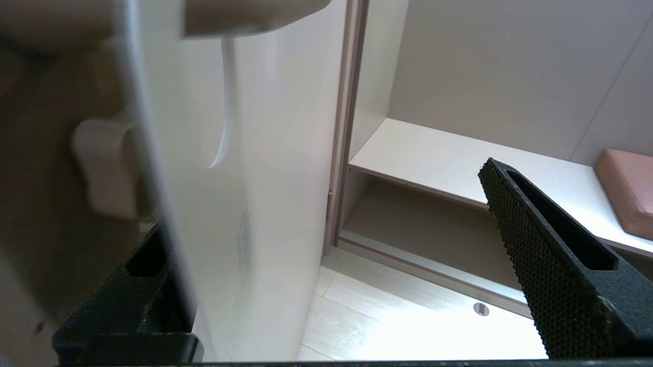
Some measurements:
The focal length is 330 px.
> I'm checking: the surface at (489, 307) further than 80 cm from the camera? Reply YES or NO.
YES
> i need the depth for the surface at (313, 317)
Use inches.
Depth: 43.9 in.
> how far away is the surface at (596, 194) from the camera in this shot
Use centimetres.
Depth: 99.4 cm.
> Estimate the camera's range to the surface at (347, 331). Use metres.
It's 1.082 m away.
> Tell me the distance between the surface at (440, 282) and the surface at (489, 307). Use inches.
About 7.0 in.
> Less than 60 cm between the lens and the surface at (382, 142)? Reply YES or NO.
NO
